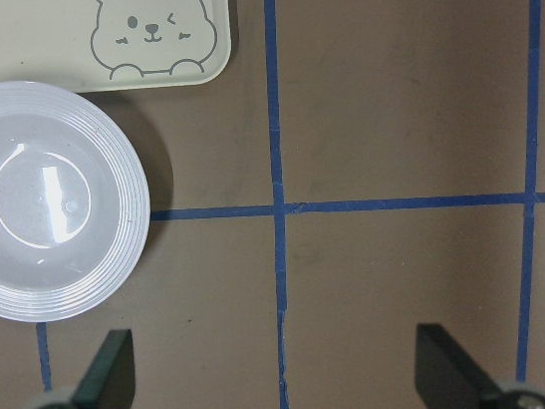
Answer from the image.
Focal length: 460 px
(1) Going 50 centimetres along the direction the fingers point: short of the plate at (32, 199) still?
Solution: no
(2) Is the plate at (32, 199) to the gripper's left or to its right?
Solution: left
